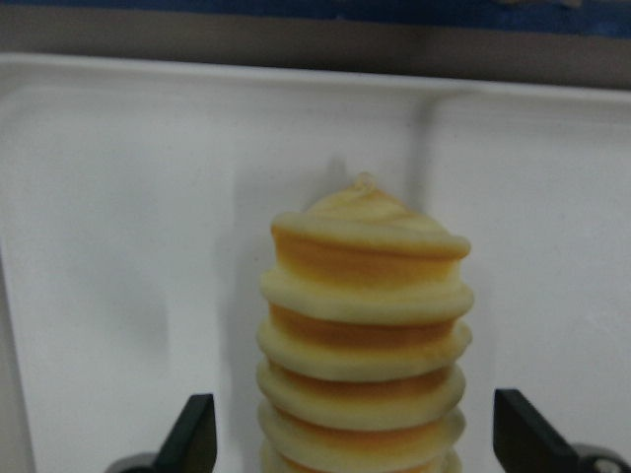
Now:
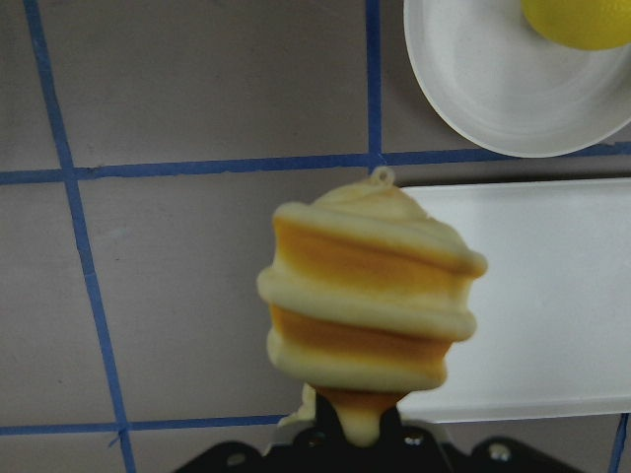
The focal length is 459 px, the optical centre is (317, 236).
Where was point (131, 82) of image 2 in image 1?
out of view
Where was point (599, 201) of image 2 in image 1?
[532, 155]
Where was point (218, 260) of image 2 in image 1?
out of view
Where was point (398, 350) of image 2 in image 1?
moved
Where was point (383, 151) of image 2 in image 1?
out of view
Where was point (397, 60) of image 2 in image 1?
out of view
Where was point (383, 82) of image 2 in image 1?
out of view
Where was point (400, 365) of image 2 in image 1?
moved
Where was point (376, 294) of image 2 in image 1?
moved
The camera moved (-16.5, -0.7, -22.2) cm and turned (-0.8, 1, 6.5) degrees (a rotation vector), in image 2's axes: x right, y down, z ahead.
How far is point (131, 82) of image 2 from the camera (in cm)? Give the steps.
Match in image 1: out of view, so can't triangulate
Estimated depth ≈ 33.6 cm
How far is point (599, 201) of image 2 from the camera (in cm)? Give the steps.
Match in image 1: (532, 155)
Lens distortion: small
Corrected for the turn = (532, 155) rotated by (0.8, -1, -6.5) degrees = (512, 126)
Shift in x = 512 - 599 = -87 px
Pixels from centre = 512 - 317 = 195 px
Depth = (focal length * move right - pixels from centre * move ahead) / shift = (459 * (-16.5) - 195 * (-22.2)) / (-87) = (-7573.5 - (-4329)) / (-87) = -3244.5 / (-87) = 37.3 cm
